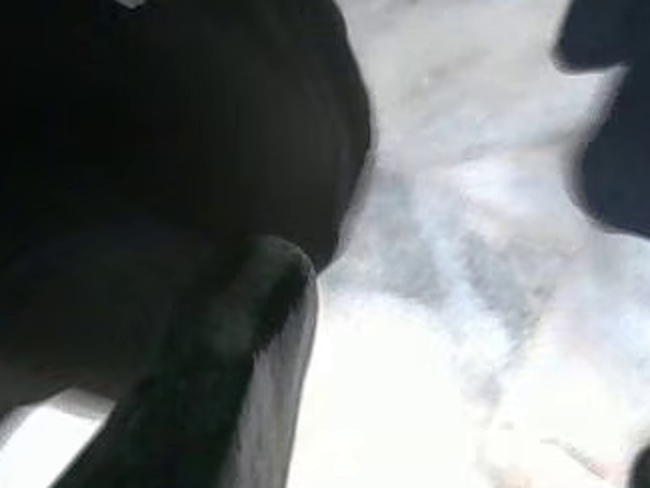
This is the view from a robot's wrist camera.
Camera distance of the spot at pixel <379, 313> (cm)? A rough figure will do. 61 cm
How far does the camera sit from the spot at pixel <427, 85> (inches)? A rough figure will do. 25 in
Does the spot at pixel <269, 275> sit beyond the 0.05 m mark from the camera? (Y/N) Y
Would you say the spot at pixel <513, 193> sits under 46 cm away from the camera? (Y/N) N
